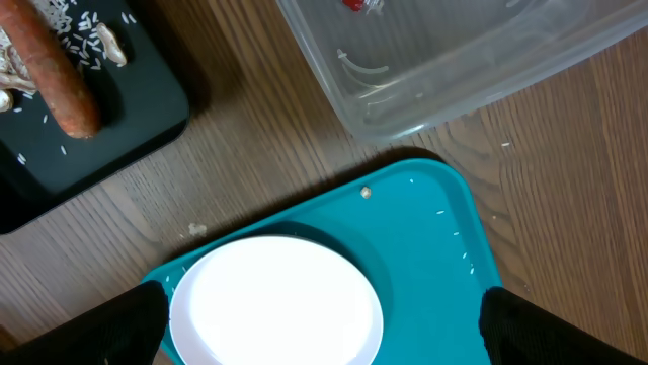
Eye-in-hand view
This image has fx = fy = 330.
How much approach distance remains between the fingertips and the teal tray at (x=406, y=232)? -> 16.6 cm
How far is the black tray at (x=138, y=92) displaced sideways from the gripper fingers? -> 13.8 cm to the left
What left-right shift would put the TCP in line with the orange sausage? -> 17.3 cm to the left
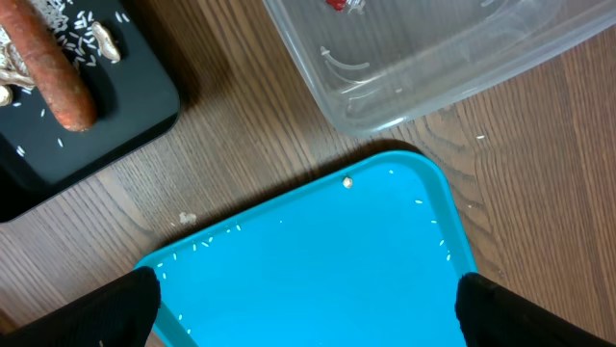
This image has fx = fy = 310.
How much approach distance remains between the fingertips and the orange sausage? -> 15.0 cm
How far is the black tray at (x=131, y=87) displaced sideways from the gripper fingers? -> 13.7 cm to the left
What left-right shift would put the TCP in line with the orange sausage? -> 17.6 cm to the left
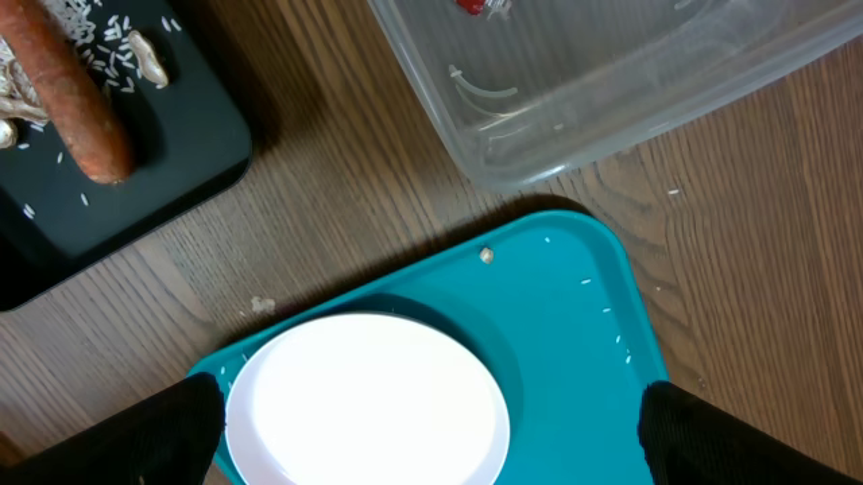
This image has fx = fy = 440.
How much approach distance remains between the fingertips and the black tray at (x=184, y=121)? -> 17.3 cm
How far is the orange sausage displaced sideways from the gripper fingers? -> 17.3 cm to the left
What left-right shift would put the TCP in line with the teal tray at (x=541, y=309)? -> 7.0 cm to the right
